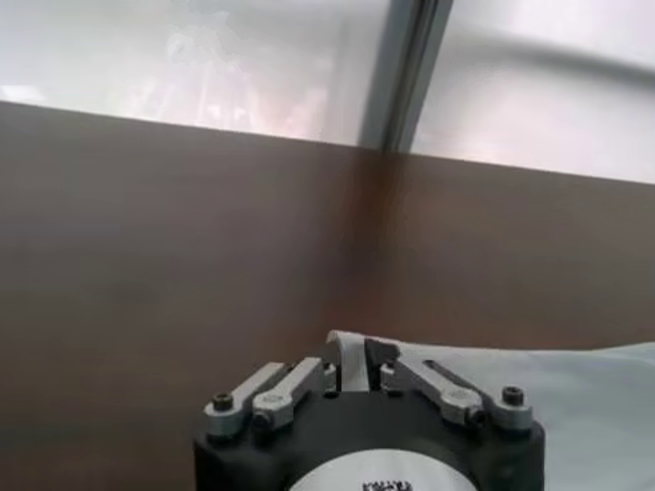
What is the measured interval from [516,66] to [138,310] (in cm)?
71.0

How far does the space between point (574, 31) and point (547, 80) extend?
0.269ft

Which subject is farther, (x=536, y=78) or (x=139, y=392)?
(x=536, y=78)

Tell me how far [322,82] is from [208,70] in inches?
6.65

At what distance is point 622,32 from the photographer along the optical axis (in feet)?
2.36

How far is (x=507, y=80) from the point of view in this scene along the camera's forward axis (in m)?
0.73

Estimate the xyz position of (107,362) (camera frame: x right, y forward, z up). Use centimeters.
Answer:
(-11.8, 23.8, -6.3)

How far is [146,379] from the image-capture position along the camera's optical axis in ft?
0.76

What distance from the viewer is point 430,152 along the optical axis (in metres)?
0.76

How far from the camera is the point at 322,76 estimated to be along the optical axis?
675 millimetres

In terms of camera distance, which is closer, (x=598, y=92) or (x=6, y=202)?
(x=6, y=202)

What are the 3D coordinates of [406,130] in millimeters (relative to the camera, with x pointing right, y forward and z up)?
(131, 723, 190)

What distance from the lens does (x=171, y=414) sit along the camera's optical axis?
8.70 inches

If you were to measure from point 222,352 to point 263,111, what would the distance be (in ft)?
1.66

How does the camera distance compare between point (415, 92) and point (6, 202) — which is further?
point (415, 92)

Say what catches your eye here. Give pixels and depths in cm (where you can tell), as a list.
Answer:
- bare table [178,227]: 34.4 cm
- T-shirt [630,402]

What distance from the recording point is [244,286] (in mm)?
306

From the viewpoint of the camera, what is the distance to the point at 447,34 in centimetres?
68.2
